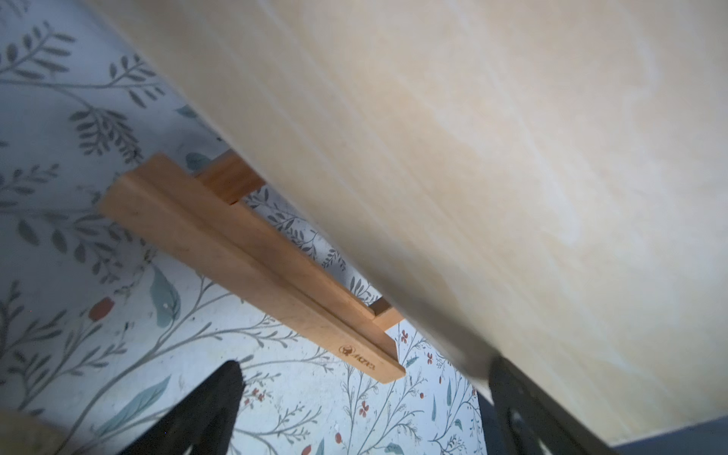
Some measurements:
point 291,435 depth: 0.173 meters.
point 61,59 depth: 0.123 meters.
point 656,427 depth: 0.100 meters.
point 91,40 depth: 0.133 meters.
point 199,336 depth: 0.144 meters.
